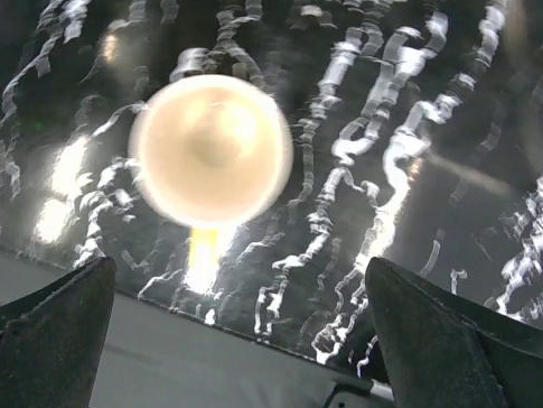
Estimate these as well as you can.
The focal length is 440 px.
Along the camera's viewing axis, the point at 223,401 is 387 millimeters out.
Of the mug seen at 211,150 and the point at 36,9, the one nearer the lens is the mug seen at 211,150.
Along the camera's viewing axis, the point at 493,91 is 335 millimeters out.
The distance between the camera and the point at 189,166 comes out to 241 millimeters.
